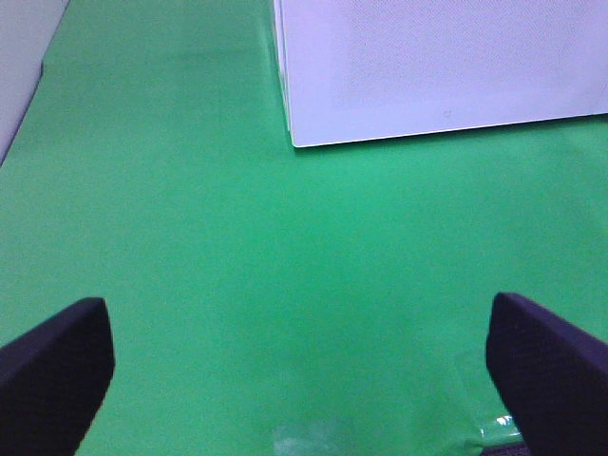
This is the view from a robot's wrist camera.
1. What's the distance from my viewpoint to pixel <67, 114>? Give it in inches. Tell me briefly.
From the viewpoint of this photo, pixel <67, 114> is 25.3 inches away.
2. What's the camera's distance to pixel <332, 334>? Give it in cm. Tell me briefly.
The estimated depth of pixel <332, 334> from the camera is 40.0 centimetres.
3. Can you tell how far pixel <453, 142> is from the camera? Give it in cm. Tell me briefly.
From where the picture was taken, pixel <453, 142> is about 55.9 centimetres away.
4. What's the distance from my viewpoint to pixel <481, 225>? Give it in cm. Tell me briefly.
Measured from the camera, pixel <481, 225> is 47.1 centimetres away.
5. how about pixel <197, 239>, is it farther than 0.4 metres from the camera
Yes.
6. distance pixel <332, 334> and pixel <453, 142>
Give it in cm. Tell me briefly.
Taking depth into account, pixel <332, 334> and pixel <453, 142> are 29.0 centimetres apart.
